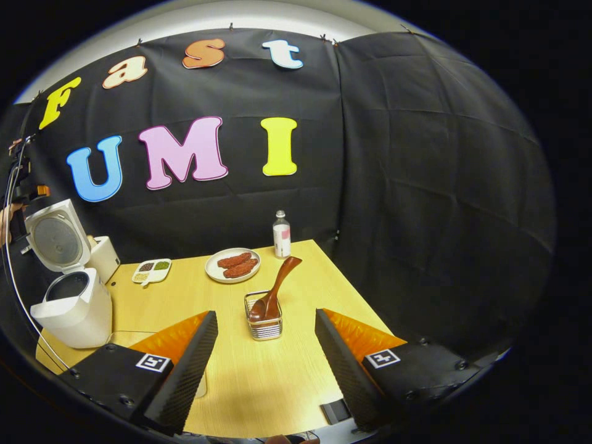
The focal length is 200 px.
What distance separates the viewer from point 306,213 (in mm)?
960

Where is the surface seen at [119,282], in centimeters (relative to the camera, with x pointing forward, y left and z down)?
(49.1, 66.6, 26.9)

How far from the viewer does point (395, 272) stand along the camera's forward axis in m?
0.82

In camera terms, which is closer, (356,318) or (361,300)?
(356,318)

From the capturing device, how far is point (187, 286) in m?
0.54

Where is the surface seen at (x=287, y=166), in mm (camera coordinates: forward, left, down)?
(847, 31, -281)

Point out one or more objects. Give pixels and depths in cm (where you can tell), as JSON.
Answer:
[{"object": "rice cooker", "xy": [71, 308]}, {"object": "small bottle", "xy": [280, 235], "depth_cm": 66.7}, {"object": "wire chopstick holder", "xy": [264, 324]}, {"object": "table", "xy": [238, 383]}, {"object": "wooden spoon", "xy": [275, 290], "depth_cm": 37.4}, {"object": "small divided dish", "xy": [150, 270], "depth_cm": 58.3}]

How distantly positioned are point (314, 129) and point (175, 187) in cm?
68.9

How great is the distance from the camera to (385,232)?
854 mm

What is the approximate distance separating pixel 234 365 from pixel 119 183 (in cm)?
86.1

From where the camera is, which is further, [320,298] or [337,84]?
[337,84]

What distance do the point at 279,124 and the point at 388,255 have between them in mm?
835

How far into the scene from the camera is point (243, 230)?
0.86 metres

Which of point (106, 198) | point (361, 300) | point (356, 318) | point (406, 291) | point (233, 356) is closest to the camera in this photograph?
point (233, 356)

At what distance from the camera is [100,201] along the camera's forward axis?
0.53m

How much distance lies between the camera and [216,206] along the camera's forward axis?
0.78 meters

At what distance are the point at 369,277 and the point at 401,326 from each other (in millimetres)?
373

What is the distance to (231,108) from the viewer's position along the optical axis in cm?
66.4
